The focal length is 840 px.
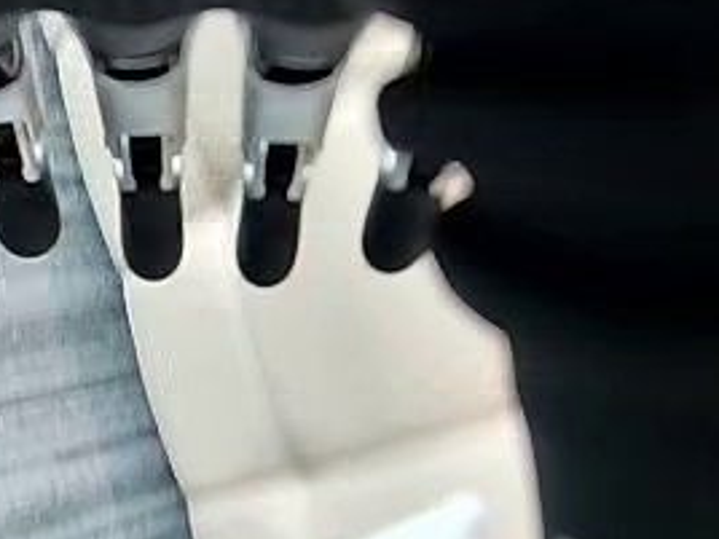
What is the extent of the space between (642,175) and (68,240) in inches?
26.84

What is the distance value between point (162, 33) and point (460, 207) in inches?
2.49

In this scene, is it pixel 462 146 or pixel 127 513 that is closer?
pixel 462 146

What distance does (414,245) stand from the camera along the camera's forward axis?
0.167 metres

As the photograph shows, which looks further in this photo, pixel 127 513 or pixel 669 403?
pixel 127 513

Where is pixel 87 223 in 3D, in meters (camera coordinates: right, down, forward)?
(-0.230, -0.038, 0.703)

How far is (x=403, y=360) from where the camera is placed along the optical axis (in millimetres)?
543

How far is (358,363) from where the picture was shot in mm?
574

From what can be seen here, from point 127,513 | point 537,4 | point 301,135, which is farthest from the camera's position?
point 127,513

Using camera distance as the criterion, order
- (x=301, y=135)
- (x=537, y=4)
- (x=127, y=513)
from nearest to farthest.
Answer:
1. (x=537, y=4)
2. (x=301, y=135)
3. (x=127, y=513)

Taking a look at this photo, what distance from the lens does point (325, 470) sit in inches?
23.55

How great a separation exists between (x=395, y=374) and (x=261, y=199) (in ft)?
1.249

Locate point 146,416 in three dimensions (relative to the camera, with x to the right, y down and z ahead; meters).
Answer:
(-0.178, 0.122, 0.674)

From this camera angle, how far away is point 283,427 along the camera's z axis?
24.68 inches

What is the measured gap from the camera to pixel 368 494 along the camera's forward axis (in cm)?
56.6

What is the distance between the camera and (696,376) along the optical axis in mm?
63

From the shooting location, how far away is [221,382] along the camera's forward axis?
2.177 feet

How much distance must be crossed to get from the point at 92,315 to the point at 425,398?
304 millimetres

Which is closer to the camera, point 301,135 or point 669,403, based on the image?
point 669,403

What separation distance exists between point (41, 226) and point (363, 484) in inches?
16.96

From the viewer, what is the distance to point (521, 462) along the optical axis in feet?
1.620

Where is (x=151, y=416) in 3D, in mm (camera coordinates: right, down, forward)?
(-174, 122, 676)
